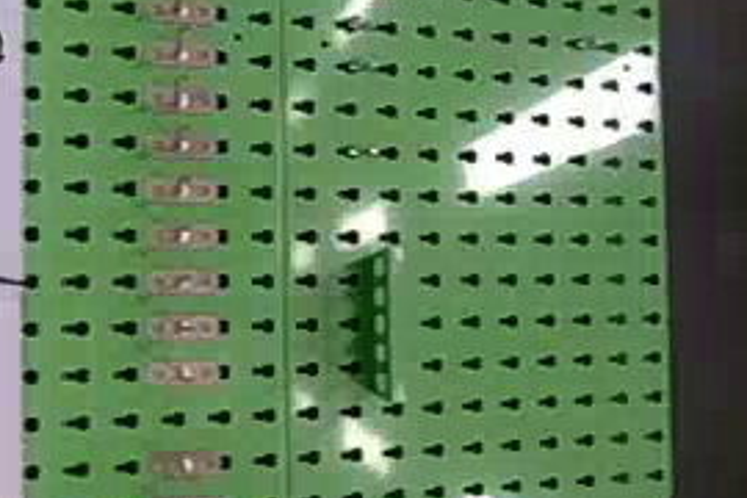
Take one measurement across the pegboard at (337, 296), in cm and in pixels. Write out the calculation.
Physical span ≈ 75.7 cm
Edge pixels: (29, 296), (665, 296)
Span in pixels = 665 - 29 = 636 px
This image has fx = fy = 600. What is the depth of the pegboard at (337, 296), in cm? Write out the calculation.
Distance from the camera = focal length * physical span / span in pixels = 600 * 75.7 / 636 = 71.4 cm
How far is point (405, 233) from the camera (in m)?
0.695
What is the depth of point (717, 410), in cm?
84.8
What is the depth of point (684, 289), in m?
0.839
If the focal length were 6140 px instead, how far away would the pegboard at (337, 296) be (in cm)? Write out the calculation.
Distance from the camera = focal length * physical span / span in pixels = 6140 * 75.7 / 636 = 730.8 cm
